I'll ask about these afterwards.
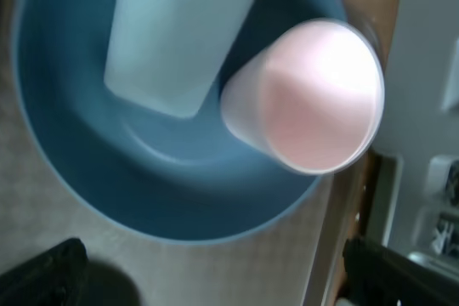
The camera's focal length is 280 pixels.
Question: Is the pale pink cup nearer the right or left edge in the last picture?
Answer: Right

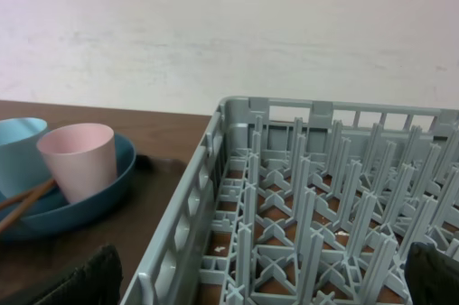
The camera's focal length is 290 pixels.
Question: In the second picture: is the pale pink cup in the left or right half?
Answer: Left

